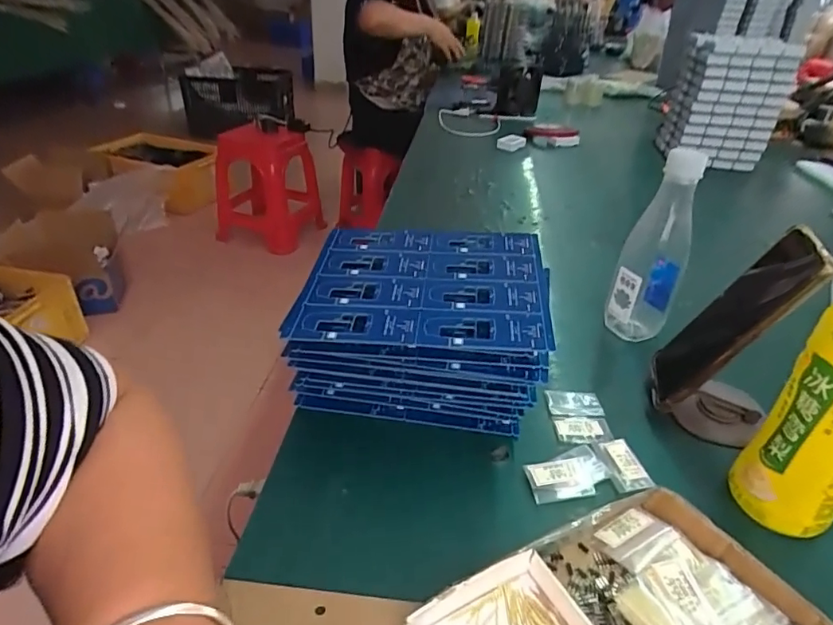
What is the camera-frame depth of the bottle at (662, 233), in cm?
52.3
